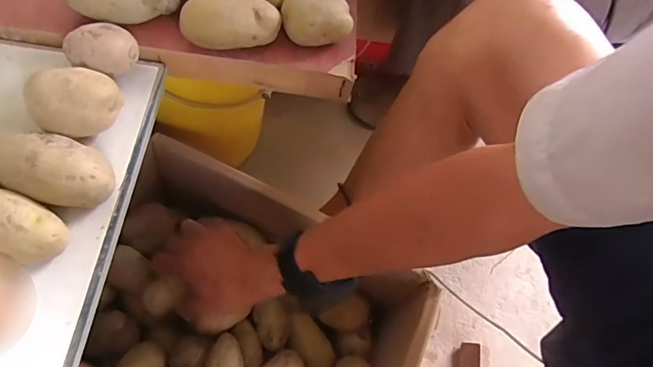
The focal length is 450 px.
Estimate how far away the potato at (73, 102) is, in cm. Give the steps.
Endpoints: (23, 101), (123, 101)
Real span ~ 8.3 cm
Apparent span = 123 - 23 = 100 px
Depth = focal length * real span / apparent span = 450 * 8.3 / 100 = 37.4 cm
